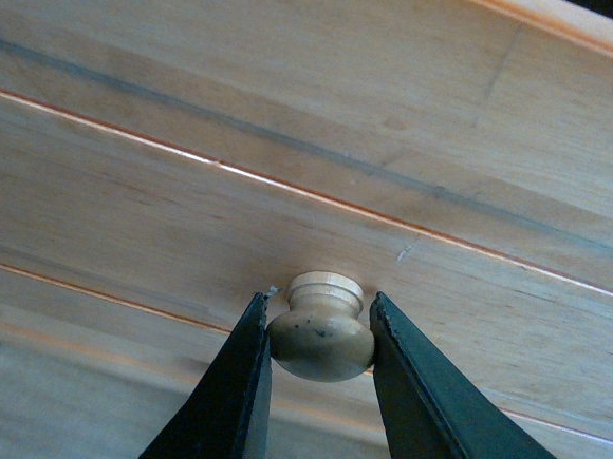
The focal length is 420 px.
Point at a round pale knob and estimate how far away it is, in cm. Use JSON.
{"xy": [320, 343], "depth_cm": 8.4}
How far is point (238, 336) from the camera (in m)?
0.080
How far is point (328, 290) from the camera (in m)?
0.094
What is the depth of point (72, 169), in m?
0.085
